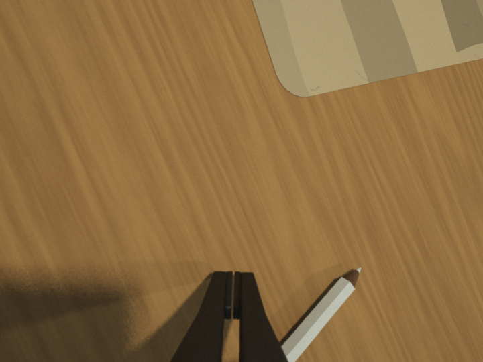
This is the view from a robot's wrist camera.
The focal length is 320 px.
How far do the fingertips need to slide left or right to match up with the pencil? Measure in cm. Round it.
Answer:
4 cm to the right
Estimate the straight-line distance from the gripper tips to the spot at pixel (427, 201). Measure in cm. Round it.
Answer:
12 cm
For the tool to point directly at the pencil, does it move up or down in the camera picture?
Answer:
Down
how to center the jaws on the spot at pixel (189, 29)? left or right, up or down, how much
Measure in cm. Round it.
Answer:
2 cm to the left, then 9 cm up
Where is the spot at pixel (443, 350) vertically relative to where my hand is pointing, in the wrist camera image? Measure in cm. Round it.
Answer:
6 cm down
